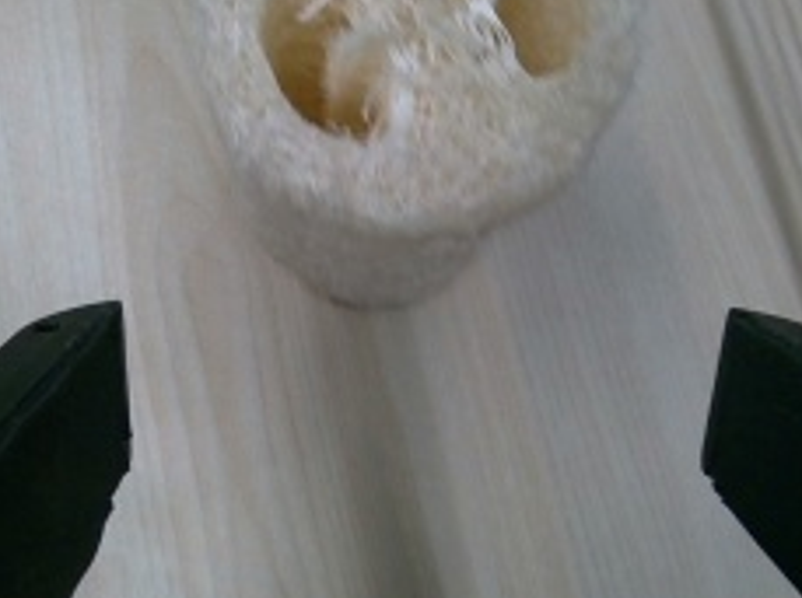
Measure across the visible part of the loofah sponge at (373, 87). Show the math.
Actual size: about 5.6 cm
Edge pixels: (208, 87), (625, 87)
Size in the image = 625 - 208 = 417 px
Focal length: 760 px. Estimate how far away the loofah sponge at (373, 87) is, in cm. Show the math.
Depth = focal length * actual size / size in the image = 760 * 5.6 / 417 = 10.2 cm
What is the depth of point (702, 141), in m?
0.183
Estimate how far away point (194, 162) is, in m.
0.181
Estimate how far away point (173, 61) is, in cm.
18.5
